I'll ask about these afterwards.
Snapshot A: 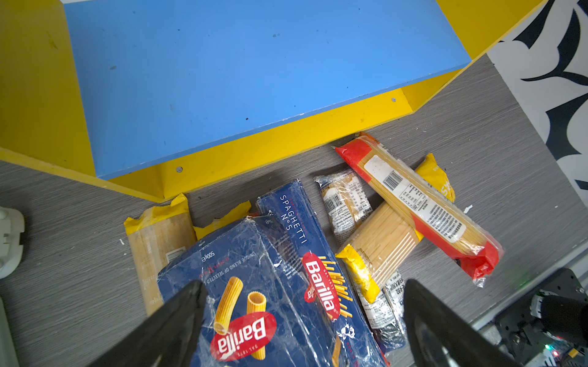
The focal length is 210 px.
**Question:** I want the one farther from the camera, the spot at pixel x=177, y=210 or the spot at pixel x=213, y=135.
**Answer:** The spot at pixel x=177, y=210, I'd say.

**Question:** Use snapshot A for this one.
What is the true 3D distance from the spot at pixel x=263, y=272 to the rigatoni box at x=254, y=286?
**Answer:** About 1.8 cm.

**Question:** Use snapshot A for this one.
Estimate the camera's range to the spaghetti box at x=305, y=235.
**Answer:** I'd estimate 28.7 cm.

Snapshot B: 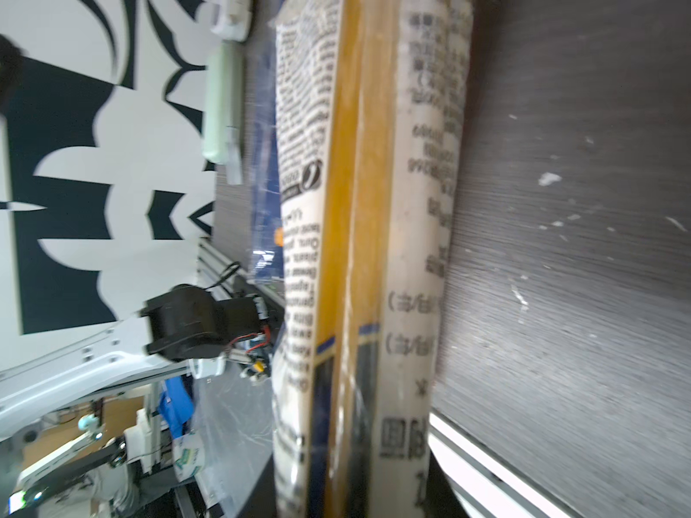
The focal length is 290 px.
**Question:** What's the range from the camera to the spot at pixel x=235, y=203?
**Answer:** About 54.2 cm.

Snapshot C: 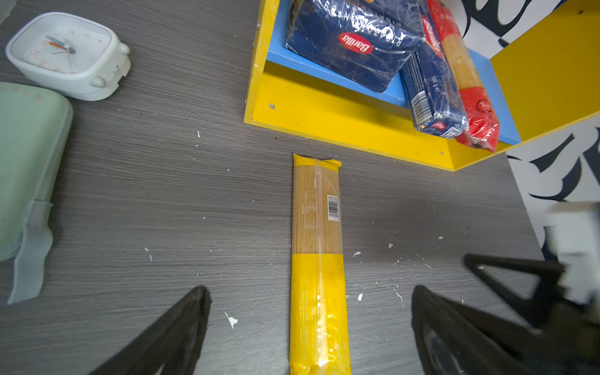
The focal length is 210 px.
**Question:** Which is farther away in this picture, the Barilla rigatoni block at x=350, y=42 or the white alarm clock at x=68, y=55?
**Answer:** That's the white alarm clock.

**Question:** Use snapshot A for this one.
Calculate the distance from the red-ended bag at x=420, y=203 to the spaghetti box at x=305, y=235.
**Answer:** roughly 18.0 cm

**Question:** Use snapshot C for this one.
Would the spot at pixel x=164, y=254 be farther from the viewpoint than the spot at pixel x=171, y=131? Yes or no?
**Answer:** no

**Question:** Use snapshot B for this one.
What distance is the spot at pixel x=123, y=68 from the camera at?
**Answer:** It's roughly 52.6 cm from the lens.

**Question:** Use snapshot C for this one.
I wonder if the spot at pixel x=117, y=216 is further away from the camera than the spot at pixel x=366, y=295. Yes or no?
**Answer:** no

